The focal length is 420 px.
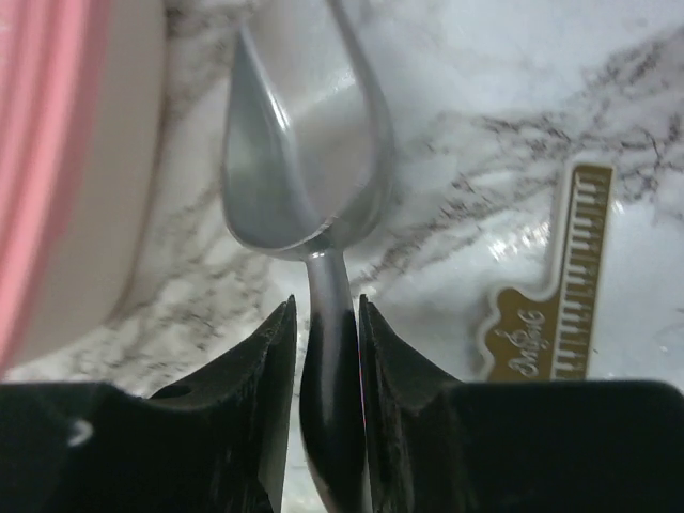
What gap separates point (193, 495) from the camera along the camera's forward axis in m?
0.056

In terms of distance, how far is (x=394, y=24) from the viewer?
204 millimetres

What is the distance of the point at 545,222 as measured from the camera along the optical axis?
0.578ft

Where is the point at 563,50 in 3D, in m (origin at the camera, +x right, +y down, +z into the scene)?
(0.094, -0.089, 0.178)

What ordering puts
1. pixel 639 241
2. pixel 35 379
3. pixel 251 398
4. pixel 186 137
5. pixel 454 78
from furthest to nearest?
pixel 35 379
pixel 186 137
pixel 454 78
pixel 639 241
pixel 251 398

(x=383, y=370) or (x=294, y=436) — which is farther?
(x=294, y=436)

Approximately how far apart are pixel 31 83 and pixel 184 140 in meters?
0.092

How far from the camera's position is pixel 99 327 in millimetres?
252

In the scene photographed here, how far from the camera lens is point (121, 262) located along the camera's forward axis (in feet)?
0.735

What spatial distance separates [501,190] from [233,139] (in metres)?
0.122

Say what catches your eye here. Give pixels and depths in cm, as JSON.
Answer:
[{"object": "metal scoop", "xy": [305, 139], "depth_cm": 18.7}]

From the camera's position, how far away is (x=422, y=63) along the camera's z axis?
0.198 meters

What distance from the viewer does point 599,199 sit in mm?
166

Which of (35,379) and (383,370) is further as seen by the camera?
(35,379)

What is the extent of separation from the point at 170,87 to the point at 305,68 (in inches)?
4.18

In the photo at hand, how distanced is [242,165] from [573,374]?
0.163 m

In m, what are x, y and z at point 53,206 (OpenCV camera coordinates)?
(-0.109, -0.020, 0.156)

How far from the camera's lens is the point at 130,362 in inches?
9.57
